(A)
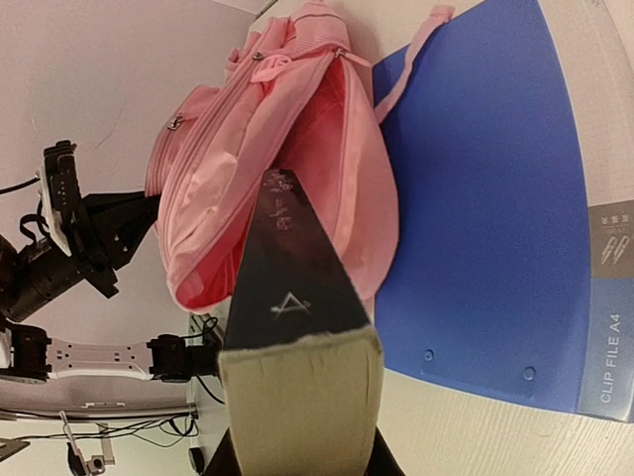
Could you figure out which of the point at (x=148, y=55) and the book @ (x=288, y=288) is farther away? the point at (x=148, y=55)
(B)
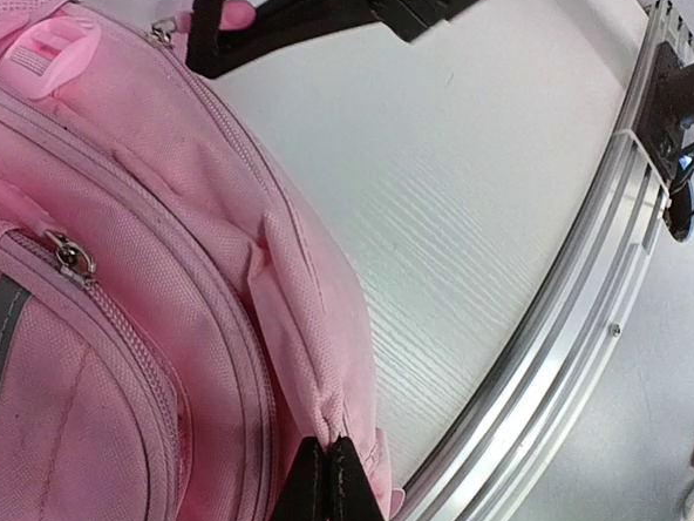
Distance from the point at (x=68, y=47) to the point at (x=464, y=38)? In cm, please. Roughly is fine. around 26cm
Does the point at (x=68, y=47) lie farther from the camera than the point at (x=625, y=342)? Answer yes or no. no
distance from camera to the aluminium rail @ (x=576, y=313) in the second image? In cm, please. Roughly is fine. around 27cm
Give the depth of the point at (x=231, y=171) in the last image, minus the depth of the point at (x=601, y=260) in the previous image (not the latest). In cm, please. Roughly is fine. -3cm
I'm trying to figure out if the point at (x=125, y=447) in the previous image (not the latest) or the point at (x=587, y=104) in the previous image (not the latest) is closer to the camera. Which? the point at (x=587, y=104) in the previous image (not the latest)
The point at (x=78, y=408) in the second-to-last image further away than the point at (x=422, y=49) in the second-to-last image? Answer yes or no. yes
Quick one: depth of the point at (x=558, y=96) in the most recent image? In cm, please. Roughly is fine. around 29cm
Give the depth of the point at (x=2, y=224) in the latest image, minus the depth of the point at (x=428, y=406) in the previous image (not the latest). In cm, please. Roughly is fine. -16cm
